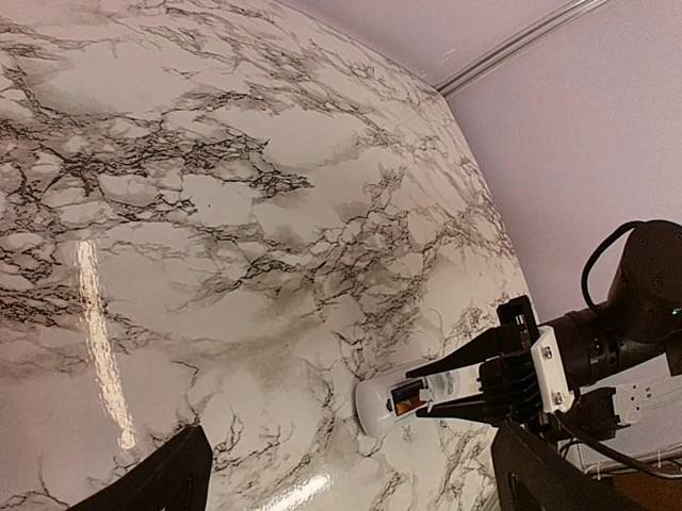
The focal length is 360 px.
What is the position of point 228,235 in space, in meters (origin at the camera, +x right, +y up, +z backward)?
(-0.081, 0.019, -0.236)

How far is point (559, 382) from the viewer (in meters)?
0.161

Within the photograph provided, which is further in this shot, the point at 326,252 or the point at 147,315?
the point at 326,252

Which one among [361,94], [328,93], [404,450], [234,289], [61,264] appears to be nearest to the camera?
[61,264]

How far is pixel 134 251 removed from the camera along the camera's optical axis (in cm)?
18.4

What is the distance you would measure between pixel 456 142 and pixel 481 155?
130 millimetres

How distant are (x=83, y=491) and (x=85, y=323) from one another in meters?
0.086

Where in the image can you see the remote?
(375, 410)

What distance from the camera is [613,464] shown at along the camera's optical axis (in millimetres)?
598

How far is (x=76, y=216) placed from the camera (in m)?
0.163

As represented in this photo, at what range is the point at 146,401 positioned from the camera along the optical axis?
15.9cm

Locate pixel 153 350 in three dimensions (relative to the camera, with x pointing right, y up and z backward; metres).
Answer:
(-0.105, -0.048, -0.173)

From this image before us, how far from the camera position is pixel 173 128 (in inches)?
9.07

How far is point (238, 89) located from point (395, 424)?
0.315 metres

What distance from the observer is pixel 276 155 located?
0.299 meters

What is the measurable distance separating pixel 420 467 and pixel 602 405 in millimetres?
395

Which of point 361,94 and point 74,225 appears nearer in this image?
point 74,225

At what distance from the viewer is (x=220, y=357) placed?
20.0 cm
